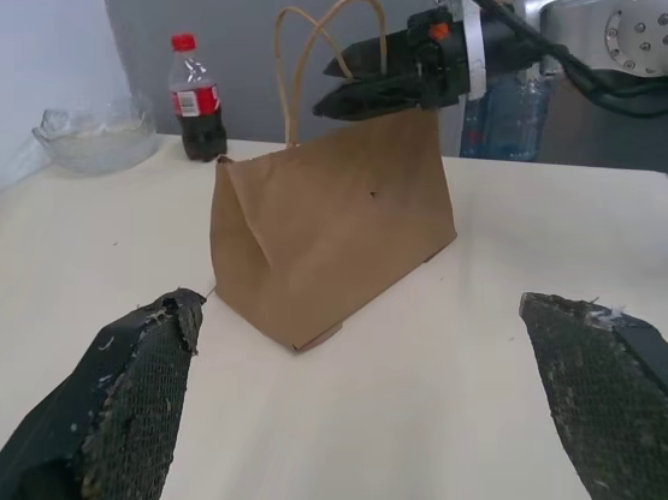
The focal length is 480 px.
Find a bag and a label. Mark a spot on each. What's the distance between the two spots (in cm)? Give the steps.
Bag: at (324, 220), depth: about 34.7 cm
Label: at (197, 102), depth: about 59.9 cm
Gap in the image plane: about 23.6 cm
Depth gap = 59.9 - 34.7 = 25.2 cm
Total distance = sqrt(gap in the image plane^2 + depth gap^2) = sqrt(23.6^2 + 25.2^2) = 34.5 cm
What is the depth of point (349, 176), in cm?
35.7
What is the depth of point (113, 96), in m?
0.759
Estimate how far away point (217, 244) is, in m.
0.355
